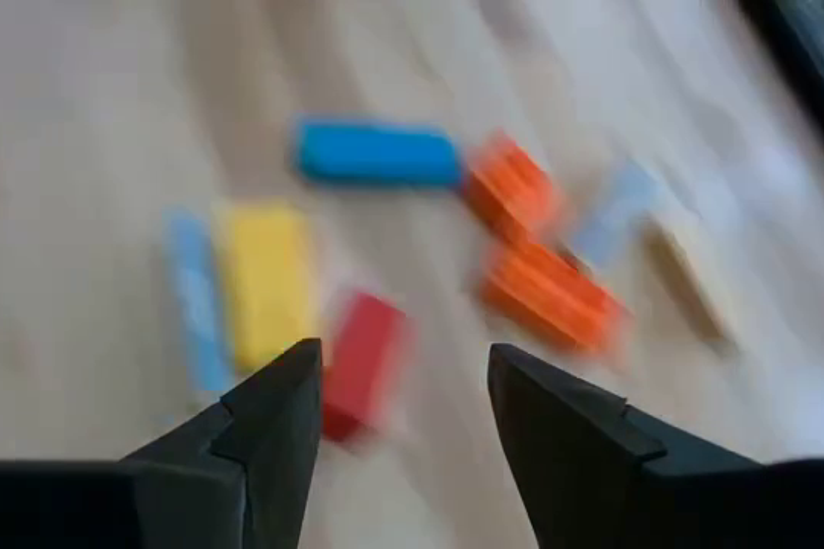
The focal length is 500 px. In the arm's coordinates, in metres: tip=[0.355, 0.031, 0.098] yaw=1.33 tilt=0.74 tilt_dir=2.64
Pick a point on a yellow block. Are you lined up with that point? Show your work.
Yellow block: at (267, 273)
Where the gripper would land, going straight down: (344, 398)
Error right in the image: about -0.030 m
Error up in the image: about 0.044 m
Image right, in the arm's axes = (cos(yaw), sin(yaw)) = (cos(1.33), sin(1.33)) = (0.238, 0.971)
Image up, in the arm's axes = (-sin(yaw), cos(yaw)) = (-0.971, 0.238)
Move = error right * image right + error up * image up = -0.030 * (0.238, 0.971) + 0.044 * (-0.971, 0.238) = (-0.050, -0.019) m
New position = tip + move = (0.355, 0.031) + (-0.050, -0.019) = (0.305, 0.012) m
Length of the move = sqrt((-0.050)^2 + (-0.019)^2) = 0.053 m
Lined up (within 0.02 m)? 0.053 >= 0.02, so no
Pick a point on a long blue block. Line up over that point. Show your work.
Long blue block: at (354, 153)
Where the gripper would land, going straight down: (344, 398)
Error right in the image: about 0.004 m
Error up in the image: about 0.109 m
Image right, in the arm's axes = (cos(yaw), sin(yaw)) = (cos(1.33), sin(1.33)) = (0.238, 0.971)
Image up, in the arm's axes = (-sin(yaw), cos(yaw)) = (-0.971, 0.238)
Move = error right * image right + error up * image up = 0.004 * (0.238, 0.971) + 0.109 * (-0.971, 0.238) = (-0.105, 0.030) m
New position = tip + move = (0.355, 0.031) + (-0.105, 0.030) = (0.250, 0.061) m
Length of the move = sqrt((-0.105)^2 + 0.030^2) = 0.109 m
Already lined up (within 0.02 m)? 0.109 >= 0.02, so no
